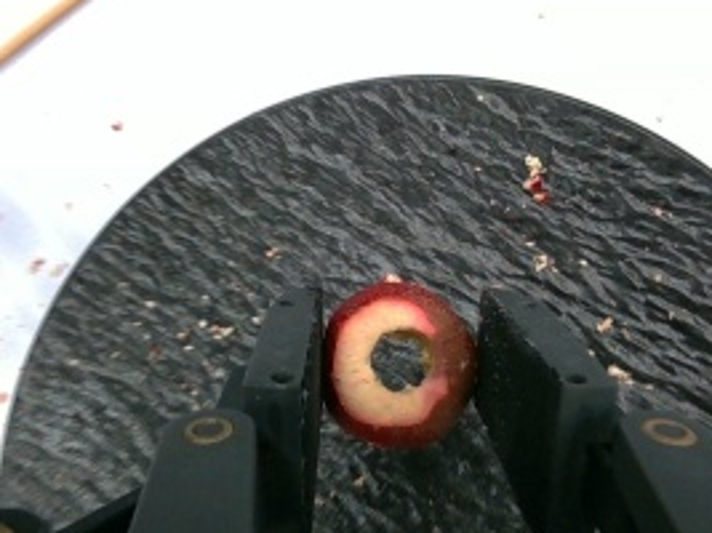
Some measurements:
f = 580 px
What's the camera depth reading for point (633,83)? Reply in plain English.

The depth is 17.4 cm.

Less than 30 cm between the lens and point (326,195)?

Yes.

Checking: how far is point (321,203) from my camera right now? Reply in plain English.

Somewhere near 16.3 cm.

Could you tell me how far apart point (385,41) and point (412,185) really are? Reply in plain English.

My estimate is 6.0 cm.

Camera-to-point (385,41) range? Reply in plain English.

Maybe 19.1 cm.

